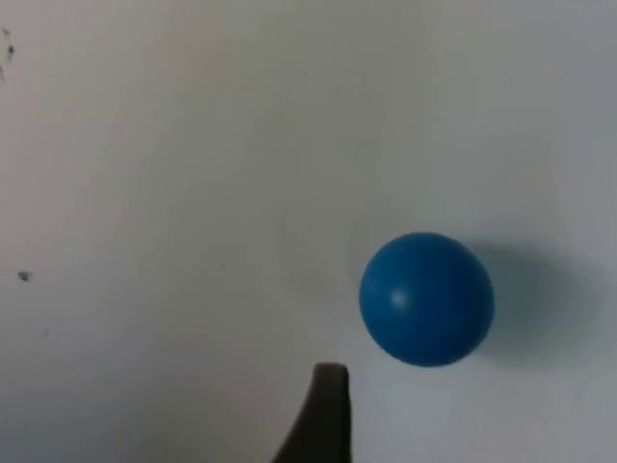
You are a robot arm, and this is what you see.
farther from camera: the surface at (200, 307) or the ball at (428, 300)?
surface at (200, 307)

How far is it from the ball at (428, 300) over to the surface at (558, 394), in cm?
8.4

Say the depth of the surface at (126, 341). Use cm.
22.0

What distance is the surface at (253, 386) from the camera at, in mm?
222

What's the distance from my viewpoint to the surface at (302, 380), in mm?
221

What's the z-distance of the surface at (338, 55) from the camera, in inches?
8.4

